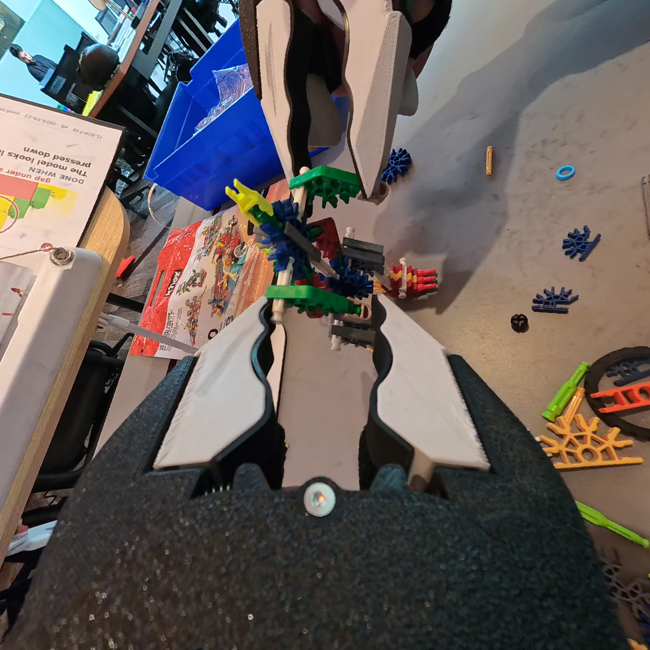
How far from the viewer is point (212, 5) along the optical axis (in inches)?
94.85

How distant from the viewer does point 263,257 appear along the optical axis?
1.032 ft

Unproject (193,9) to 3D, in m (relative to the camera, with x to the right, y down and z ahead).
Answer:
(-1.105, -2.641, 2.286)

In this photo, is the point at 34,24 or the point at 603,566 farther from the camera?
the point at 34,24

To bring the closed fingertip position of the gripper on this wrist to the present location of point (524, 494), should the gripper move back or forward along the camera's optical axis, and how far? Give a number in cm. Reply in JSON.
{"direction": "back", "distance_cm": 9.6}

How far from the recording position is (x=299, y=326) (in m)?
0.282

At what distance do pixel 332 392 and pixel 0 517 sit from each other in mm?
204

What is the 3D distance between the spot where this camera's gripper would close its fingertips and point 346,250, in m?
0.037

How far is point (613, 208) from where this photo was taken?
166mm

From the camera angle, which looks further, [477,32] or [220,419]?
[477,32]

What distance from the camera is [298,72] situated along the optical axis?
0.469 feet

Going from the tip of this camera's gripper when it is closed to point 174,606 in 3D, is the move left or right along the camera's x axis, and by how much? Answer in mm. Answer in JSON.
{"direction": "left", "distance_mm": 22}

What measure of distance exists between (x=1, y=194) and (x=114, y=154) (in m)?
0.074

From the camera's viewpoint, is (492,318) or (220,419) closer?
(220,419)

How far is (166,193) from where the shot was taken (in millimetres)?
2912

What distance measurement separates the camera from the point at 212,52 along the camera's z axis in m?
0.424

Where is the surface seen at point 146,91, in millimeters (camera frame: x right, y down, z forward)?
(-1181, -1539, 1801)

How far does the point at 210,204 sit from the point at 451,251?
417 millimetres

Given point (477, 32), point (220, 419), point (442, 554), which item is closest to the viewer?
point (442, 554)

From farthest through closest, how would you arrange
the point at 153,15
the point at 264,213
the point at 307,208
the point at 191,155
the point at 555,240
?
the point at 153,15 > the point at 191,155 > the point at 555,240 > the point at 307,208 > the point at 264,213

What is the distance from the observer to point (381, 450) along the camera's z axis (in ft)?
0.238

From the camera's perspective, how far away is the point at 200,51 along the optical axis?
2.291m

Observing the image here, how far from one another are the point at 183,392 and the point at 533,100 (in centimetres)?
31.5

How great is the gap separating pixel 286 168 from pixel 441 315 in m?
0.144

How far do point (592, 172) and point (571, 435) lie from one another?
167 millimetres

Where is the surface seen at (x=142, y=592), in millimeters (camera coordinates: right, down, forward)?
(-27, 40, 41)

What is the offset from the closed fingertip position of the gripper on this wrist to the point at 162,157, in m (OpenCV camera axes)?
(-0.262, -0.254, 0.287)
